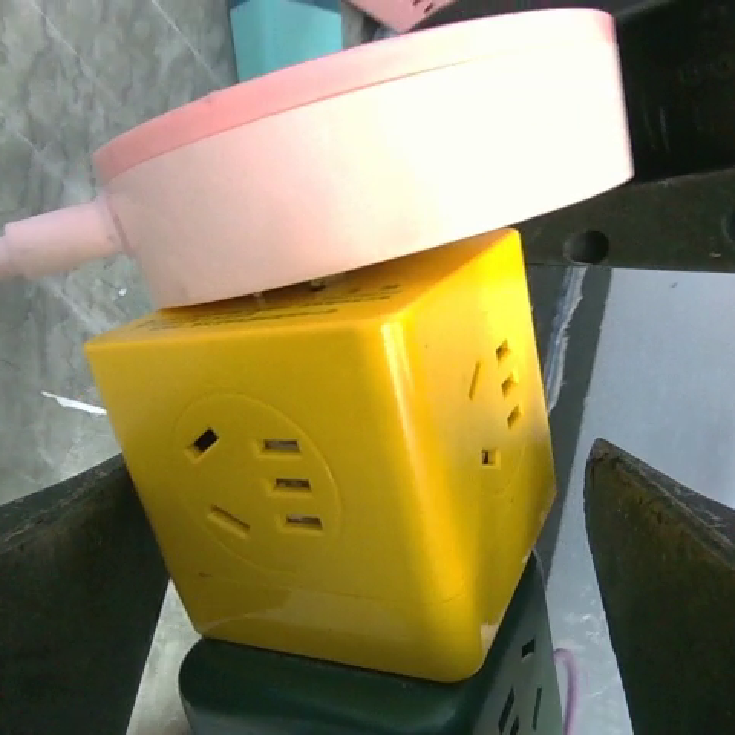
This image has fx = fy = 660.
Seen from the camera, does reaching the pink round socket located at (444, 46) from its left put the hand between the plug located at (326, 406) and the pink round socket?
Yes
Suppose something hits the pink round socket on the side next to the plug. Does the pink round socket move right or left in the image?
Right
